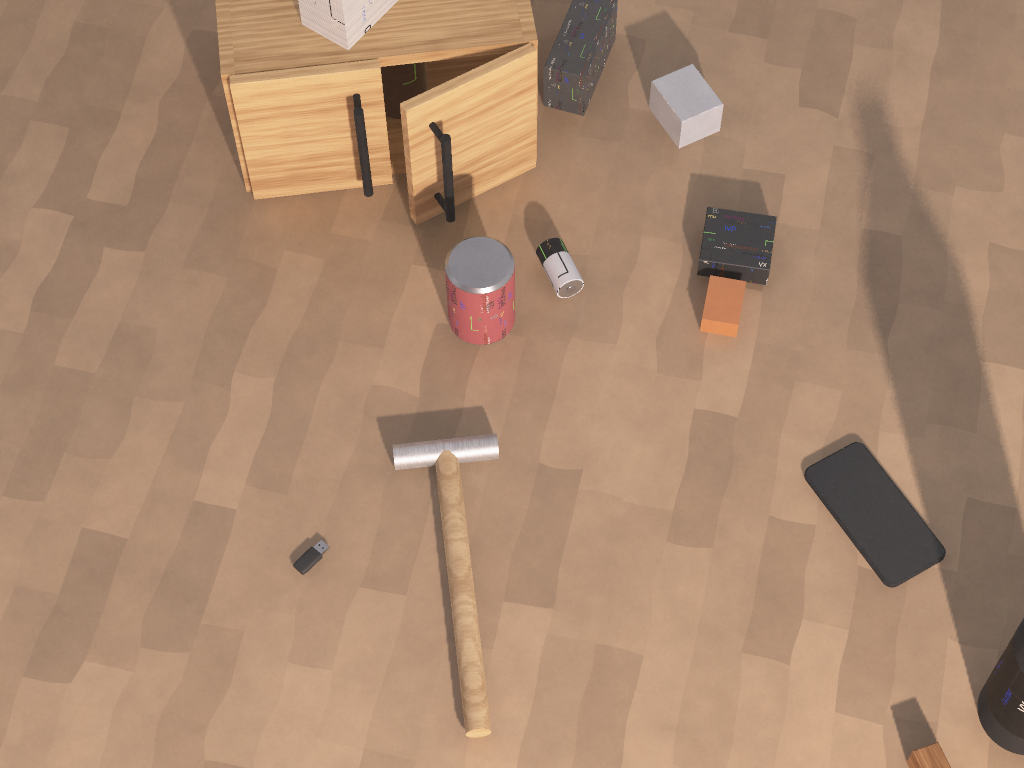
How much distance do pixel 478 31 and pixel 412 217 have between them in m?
0.24

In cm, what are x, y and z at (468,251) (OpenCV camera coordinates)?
(-4.6, -14.1, 192.5)

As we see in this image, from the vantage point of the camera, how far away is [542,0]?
225.2cm

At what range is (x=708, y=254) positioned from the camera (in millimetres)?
2017

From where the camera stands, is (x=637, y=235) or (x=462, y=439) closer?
(x=462, y=439)

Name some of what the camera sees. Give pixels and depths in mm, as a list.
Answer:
- plug (310, 557): 1856 mm

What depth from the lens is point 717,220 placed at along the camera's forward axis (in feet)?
6.70

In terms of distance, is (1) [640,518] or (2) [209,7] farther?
(2) [209,7]

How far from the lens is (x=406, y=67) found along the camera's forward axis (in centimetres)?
205.6

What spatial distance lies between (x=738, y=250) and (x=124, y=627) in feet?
2.55

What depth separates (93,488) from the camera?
1908 millimetres

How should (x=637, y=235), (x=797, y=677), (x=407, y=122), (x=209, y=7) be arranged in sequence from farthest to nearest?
(x=209, y=7)
(x=637, y=235)
(x=407, y=122)
(x=797, y=677)

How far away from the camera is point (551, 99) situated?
7.057ft

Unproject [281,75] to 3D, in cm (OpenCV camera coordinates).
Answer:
(-24.5, -32.8, 192.7)

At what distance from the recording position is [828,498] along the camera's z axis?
1.89 metres

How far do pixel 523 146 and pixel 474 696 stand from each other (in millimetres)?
654

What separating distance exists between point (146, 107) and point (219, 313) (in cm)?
31.4

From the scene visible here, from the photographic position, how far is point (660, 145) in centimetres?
213.5
